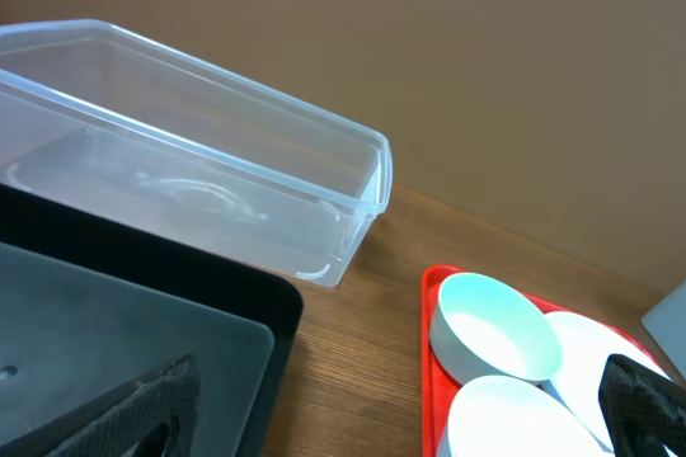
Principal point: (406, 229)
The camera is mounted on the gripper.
Work out the vector from the gripper's fingertips to the white cup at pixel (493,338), giving x, y, z in millimeters along the camera axes x right, y down, z forward.
(86, 70, 298)

